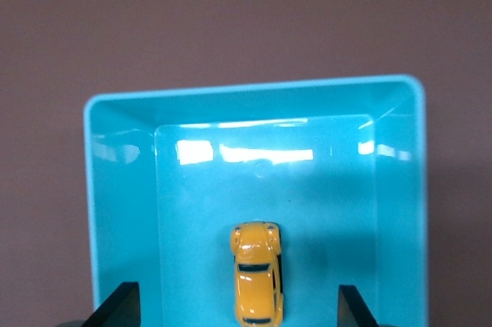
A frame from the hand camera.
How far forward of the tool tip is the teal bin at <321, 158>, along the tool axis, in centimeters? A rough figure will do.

Something like 17 centimeters.

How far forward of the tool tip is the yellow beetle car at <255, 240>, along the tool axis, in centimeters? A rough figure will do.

Something like 15 centimeters.

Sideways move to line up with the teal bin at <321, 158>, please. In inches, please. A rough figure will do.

Should be 3 inches to the right.

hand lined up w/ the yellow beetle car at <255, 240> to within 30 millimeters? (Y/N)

Y.

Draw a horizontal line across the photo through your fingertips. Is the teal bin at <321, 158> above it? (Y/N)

Y.

